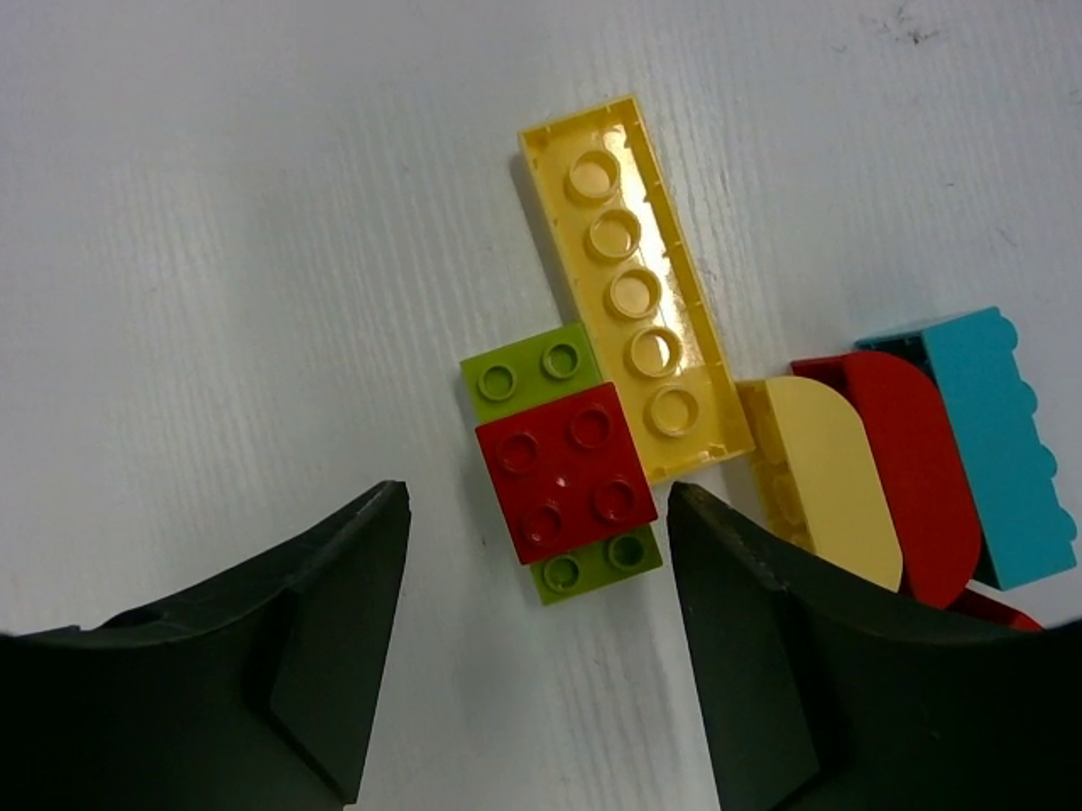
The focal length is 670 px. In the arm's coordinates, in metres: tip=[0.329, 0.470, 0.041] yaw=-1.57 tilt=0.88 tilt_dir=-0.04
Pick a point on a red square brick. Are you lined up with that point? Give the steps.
Red square brick: pixel (562, 472)
Going straight down, the gripper lands at: (535, 496)
Error right in the picture ≈ 0.005 m
Error up in the picture ≈ 0.007 m
Picture right, in the arm's axes = (cos(yaw), sin(yaw)) = (cos(-1.57), sin(-1.57)) = (0.001, -1.000)
Picture up, in the arm's axes = (-sin(yaw), cos(yaw)) = (1.000, 0.001)
Move = error right × picture right + error up × picture up = 0.005 × (0.001, -1.000) + 0.007 × (1.000, 0.001) = (0.007, -0.005) m
New position = tip + move = (0.329, 0.470) + (0.007, -0.005) = (0.336, 0.465) m
Distance to move = √(0.007² + (-0.005)²) = 0.009 m
Lined up (within 0.02 m)? 0.009 < 0.02, so yes
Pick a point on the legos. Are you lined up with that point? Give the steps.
Legos: pixel (634, 323)
Going straight down, the gripper lands at: (535, 496)
Error right in the picture ≈ 0.025 m
Error up in the picture ≈ 0.042 m
Picture right, in the arm's axes = (cos(yaw), sin(yaw)) = (cos(-1.57), sin(-1.57)) = (0.001, -1.000)
Picture up, in the arm's axes = (-sin(yaw), cos(yaw)) = (1.000, 0.001)
Move = error right × picture right + error up × picture up = 0.025 × (0.001, -1.000) + 0.042 × (1.000, 0.001) = (0.042, -0.025) m
New position = tip + move = (0.329, 0.470) + (0.042, -0.025) = (0.371, 0.445) m
Distance to move = √(0.042² + (-0.025)²) = 0.049 m
Lined up (within 0.02 m)? 0.049 ≥ 0.02, so no
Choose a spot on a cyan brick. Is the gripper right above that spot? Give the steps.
Cyan brick: pixel (996, 446)
Going straight down, the gripper lands at: (535, 496)
Error right in the picture ≈ 0.103 m
Error up in the picture ≈ 0.011 m
Picture right, in the arm's axes = (cos(yaw), sin(yaw)) = (cos(-1.57), sin(-1.57)) = (0.001, -1.000)
Picture up, in the arm's axes = (-sin(yaw), cos(yaw)) = (1.000, 0.001)
Move = error right × picture right + error up × picture up = 0.103 × (0.001, -1.000) + 0.011 × (1.000, 0.001) = (0.011, -0.103) m
New position = tip + move = (0.329, 0.470) + (0.011, -0.103) = (0.340, 0.367) m
Distance to move = √(0.011² + (-0.103)²) = 0.104 m
Lined up (within 0.02 m)? 0.104 ≥ 0.02, so no
